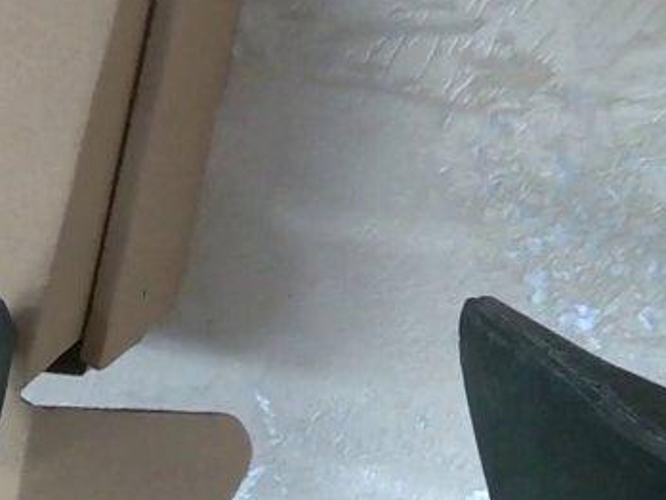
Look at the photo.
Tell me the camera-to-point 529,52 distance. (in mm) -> 219mm or so.
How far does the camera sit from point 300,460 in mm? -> Roughly 244mm.
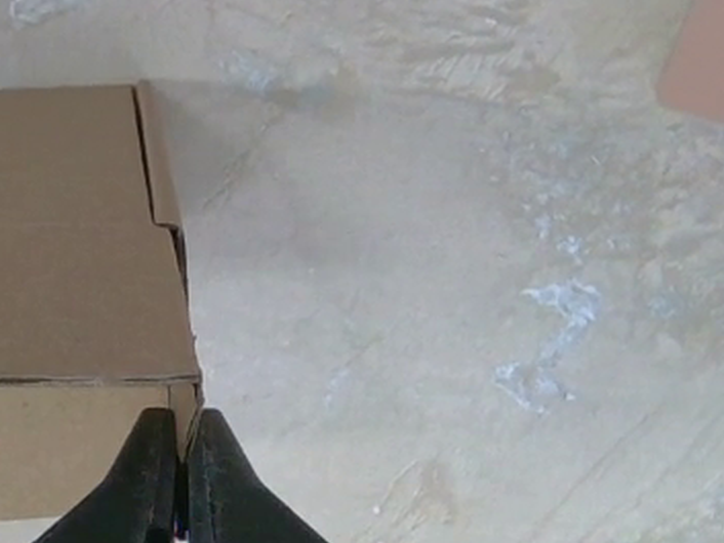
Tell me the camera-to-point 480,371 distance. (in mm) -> 385mm or so.
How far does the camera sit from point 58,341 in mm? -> Roughly 161mm.
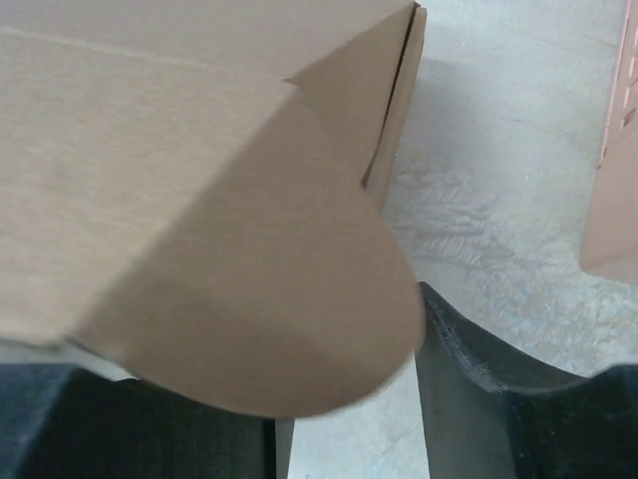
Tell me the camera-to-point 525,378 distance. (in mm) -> 65mm or so.
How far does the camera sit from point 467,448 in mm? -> Roughly 65mm.
